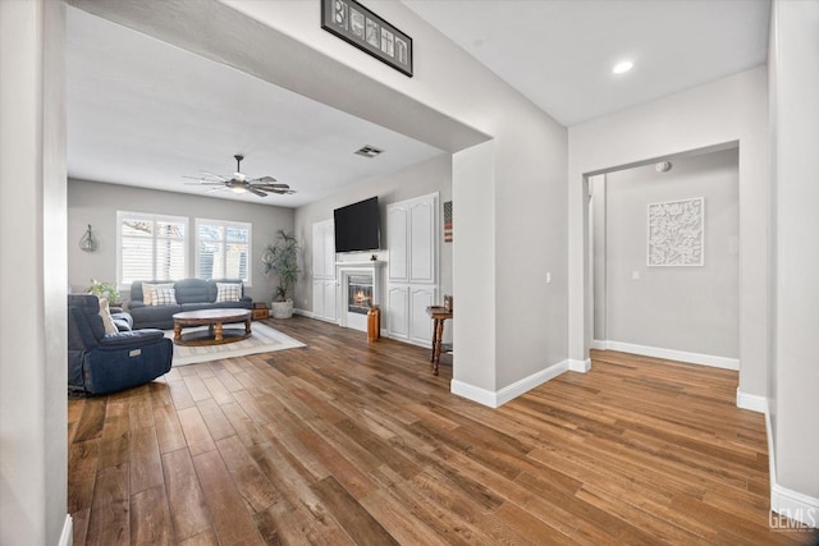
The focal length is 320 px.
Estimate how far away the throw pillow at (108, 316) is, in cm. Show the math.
Opposite edges: (100, 297), (113, 334)
True size ≈ 40.7 cm
Size in pixels = √((113 - 100)² + (334 - 297)²) = 39 px
Depth = focal length · true size / size in pixels = 320 · 40.7 / 39 = 333.9 cm
